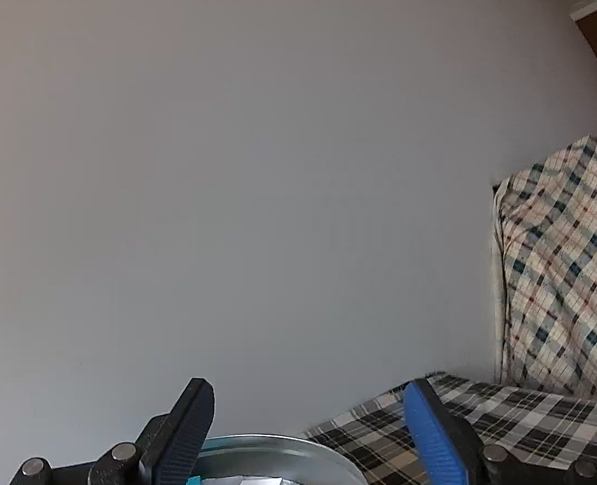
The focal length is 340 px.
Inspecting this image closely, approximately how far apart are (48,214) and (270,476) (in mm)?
373

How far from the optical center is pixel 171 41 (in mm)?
385

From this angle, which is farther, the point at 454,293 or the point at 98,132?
the point at 454,293

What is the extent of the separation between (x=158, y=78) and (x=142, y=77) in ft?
0.074

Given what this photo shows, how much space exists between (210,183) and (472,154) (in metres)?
0.491

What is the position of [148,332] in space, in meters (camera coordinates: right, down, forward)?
(-0.168, 0.095, 0.341)

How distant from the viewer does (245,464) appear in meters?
0.266

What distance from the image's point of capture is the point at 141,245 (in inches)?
13.85

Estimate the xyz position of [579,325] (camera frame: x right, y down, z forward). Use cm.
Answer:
(49.4, 12.3, 42.7)

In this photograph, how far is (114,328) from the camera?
1.073ft

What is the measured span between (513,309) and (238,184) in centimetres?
52.2

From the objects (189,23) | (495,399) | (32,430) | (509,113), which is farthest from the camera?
(509,113)

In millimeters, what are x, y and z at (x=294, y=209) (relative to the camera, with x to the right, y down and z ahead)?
(-5, -42, 426)

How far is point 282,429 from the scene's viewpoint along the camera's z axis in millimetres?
378

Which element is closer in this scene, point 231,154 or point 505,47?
point 231,154

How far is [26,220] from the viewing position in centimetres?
30.1

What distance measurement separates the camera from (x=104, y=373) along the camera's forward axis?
313mm

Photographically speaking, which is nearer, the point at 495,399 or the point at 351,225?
the point at 495,399

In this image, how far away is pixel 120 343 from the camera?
32.6 centimetres

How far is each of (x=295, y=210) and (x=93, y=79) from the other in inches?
12.84

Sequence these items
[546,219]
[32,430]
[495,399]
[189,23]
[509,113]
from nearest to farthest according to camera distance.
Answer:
1. [32,430]
2. [495,399]
3. [189,23]
4. [546,219]
5. [509,113]

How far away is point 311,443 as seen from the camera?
9.06 inches

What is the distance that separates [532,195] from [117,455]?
721mm
